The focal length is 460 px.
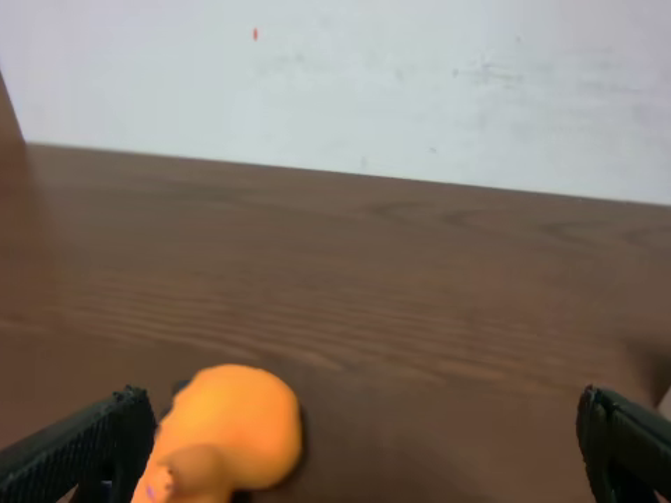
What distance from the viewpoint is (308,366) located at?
0.33 metres

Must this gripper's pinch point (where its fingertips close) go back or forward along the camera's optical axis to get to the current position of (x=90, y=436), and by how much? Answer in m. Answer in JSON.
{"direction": "back", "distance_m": 0.018}

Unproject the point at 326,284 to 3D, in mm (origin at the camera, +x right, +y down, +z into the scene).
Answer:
(-7, 29, 408)

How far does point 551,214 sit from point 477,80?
0.603 ft

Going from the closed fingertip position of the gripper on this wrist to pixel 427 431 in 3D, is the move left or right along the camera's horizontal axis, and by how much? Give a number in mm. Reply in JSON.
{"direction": "right", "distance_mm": 53}

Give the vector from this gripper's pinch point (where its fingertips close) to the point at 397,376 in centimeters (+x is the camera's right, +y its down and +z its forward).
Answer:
(4.0, 5.5, 22.4)

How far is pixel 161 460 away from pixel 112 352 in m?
0.18

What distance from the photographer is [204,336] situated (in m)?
0.35

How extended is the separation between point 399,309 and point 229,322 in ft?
0.45

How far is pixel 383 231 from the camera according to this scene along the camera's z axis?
1.604ft

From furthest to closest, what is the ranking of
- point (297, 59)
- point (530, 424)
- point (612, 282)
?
point (297, 59), point (612, 282), point (530, 424)

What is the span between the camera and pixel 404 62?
52.3 centimetres

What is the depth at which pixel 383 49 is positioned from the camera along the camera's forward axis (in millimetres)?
520

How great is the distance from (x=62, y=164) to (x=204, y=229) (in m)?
0.27

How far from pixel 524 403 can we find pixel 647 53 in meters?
0.42

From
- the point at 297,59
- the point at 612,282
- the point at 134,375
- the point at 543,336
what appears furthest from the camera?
the point at 297,59

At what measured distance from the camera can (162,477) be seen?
0.550 ft

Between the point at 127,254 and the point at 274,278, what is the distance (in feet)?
0.47

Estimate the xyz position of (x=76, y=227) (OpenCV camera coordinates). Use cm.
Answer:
(-26.4, -2.5, 47.7)

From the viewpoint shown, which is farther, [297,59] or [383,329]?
[297,59]

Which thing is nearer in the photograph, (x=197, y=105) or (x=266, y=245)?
(x=266, y=245)

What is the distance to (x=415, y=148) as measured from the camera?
0.58 metres

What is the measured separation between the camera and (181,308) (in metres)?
0.38

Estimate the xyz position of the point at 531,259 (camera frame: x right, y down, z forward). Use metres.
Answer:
(0.201, 0.008, 0.451)

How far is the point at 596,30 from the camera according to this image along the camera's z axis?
0.47m

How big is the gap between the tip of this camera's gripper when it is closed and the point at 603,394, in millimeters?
49

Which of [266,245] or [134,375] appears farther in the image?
[266,245]
